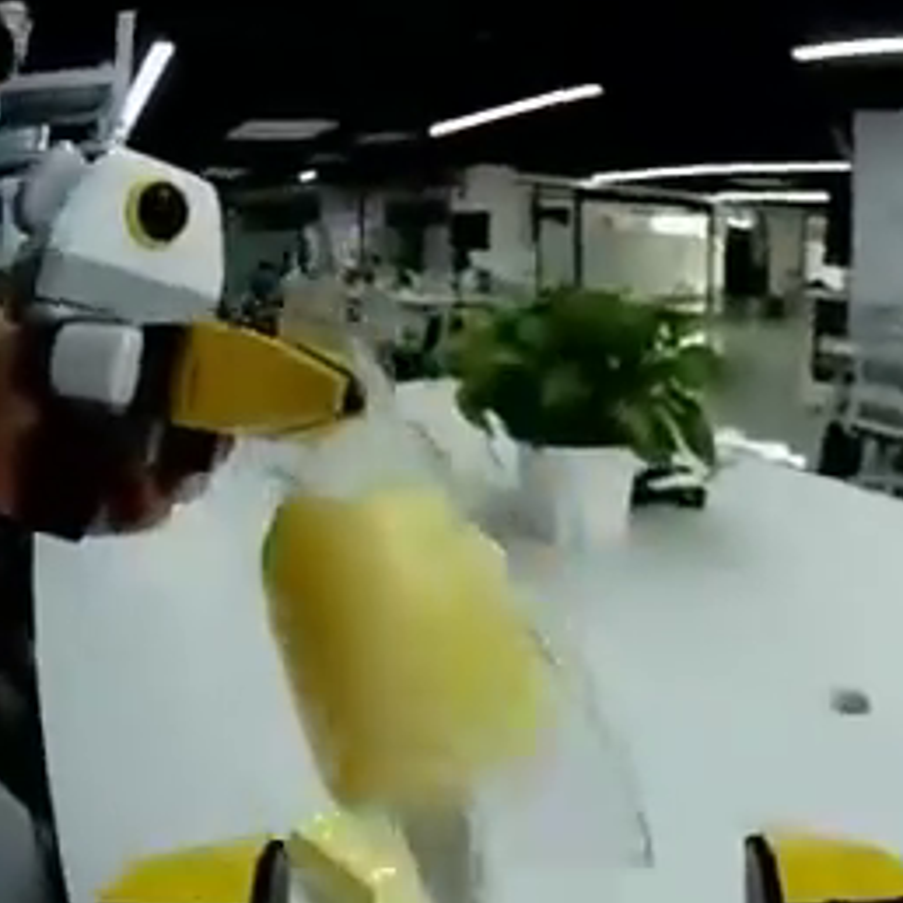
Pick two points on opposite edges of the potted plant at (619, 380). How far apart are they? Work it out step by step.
Physical size ≈ 24.8 cm
Edge pixels: (522, 443), (695, 332)
Size in the image = √((695 − 522)² + (443 − 332)²) = 206 px
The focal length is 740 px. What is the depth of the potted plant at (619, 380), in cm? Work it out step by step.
Distance = focal length × physical size / size in the image = 740 × 24.8 / 206 = 89.1 cm
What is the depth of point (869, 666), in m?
0.63
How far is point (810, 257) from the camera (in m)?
5.23
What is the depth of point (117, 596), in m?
0.78
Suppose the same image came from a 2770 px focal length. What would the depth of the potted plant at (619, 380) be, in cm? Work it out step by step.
Distance = focal length × physical size / size in the image = 2770 × 24.8 / 206 = 333.5 cm
